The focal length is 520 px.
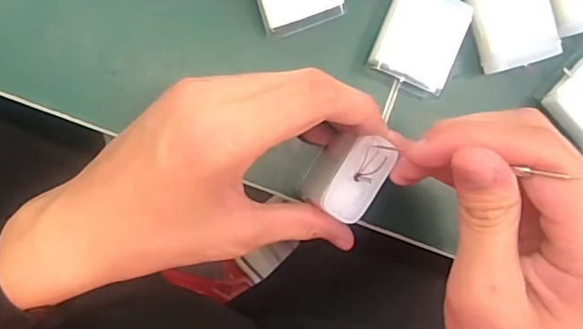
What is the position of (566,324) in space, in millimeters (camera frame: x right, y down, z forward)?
(96, 57, 197)

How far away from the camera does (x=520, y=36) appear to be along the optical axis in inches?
11.51

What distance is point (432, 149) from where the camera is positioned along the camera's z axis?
0.201 meters

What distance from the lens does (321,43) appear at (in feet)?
0.938

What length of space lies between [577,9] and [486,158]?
0.557 ft

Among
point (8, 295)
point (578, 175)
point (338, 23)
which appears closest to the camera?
point (578, 175)

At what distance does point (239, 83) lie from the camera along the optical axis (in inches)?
8.13

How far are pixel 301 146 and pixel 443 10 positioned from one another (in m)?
0.104

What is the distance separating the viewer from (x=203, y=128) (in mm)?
194

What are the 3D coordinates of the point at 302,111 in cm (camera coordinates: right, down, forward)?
(0.3, -2.1, 20.2)

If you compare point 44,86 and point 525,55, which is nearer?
point 44,86

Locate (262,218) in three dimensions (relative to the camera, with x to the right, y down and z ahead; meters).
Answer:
(-0.014, 0.025, 0.242)

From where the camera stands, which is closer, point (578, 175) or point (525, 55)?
point (578, 175)

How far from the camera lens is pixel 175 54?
266 millimetres

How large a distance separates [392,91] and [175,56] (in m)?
0.120

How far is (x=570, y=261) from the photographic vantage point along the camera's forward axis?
0.191 meters

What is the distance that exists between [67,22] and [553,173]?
0.224 m

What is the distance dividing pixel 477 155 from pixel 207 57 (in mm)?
148

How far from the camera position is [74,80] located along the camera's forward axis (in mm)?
252

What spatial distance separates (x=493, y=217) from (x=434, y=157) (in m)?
0.029

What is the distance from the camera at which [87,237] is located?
0.716 feet

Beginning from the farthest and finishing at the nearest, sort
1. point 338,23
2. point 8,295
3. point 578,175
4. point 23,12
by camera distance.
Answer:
point 338,23
point 23,12
point 8,295
point 578,175

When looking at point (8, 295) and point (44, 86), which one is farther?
point (44, 86)
